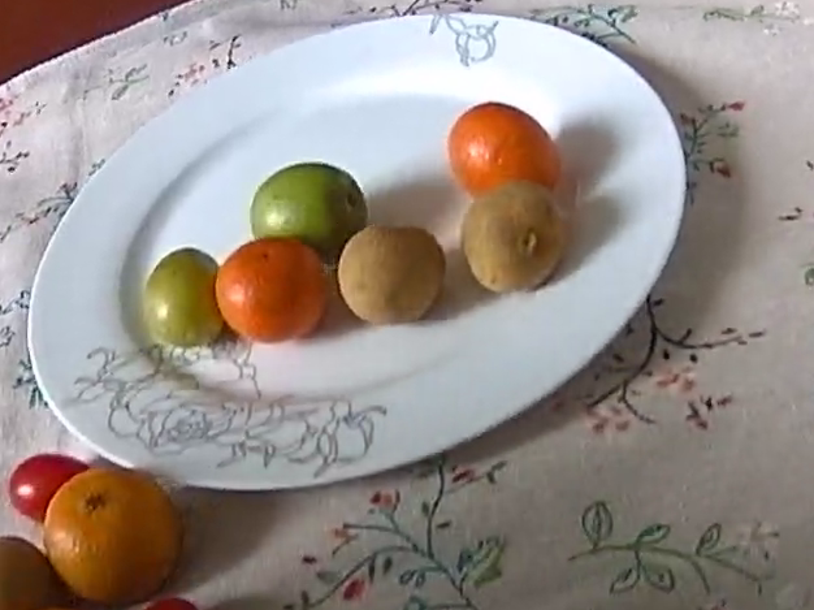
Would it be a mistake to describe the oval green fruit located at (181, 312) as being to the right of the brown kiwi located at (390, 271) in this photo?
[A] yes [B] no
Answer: [A]
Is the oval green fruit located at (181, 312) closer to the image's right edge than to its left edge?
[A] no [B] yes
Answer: [A]
